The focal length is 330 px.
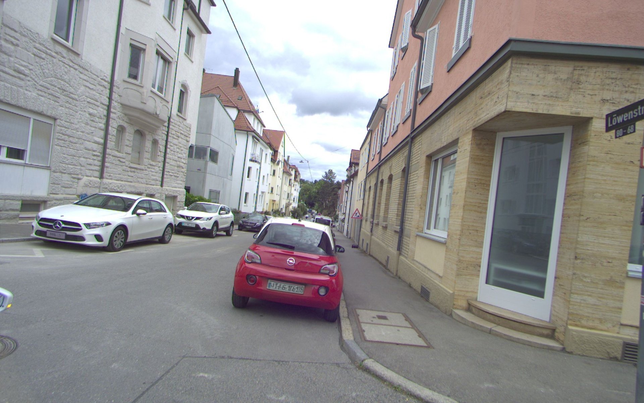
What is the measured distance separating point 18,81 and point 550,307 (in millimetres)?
13593

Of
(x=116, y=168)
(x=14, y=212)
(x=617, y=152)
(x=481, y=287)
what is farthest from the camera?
(x=116, y=168)

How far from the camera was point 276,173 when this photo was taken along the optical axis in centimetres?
6125

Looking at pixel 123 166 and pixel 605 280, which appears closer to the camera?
pixel 605 280

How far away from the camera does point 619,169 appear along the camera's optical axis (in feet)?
14.7

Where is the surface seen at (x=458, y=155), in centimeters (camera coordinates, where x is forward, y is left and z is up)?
(686, -279, 110)

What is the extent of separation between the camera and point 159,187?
56.6 ft

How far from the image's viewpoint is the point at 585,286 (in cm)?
450

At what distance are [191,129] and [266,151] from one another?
97.0ft

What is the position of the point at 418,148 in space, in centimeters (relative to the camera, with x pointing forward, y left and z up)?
(967, -278, 173)

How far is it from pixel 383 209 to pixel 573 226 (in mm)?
10215

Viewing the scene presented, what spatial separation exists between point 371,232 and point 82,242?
41.5 ft

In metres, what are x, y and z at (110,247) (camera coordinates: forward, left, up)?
(8.02, 5.16, -0.85)

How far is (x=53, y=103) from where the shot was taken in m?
10.5

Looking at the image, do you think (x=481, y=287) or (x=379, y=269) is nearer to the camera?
(x=481, y=287)

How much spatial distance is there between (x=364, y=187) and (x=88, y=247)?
2043cm

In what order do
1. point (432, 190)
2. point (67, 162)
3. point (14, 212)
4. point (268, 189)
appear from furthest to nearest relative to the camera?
point (268, 189) → point (67, 162) → point (14, 212) → point (432, 190)

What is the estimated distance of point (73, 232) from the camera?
7.44m

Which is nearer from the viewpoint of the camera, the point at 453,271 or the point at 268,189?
the point at 453,271

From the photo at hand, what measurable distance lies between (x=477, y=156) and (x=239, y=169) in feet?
123

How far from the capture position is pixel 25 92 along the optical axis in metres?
9.47

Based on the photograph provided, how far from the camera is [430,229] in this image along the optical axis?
8.67m

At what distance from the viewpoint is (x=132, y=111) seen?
14008 mm
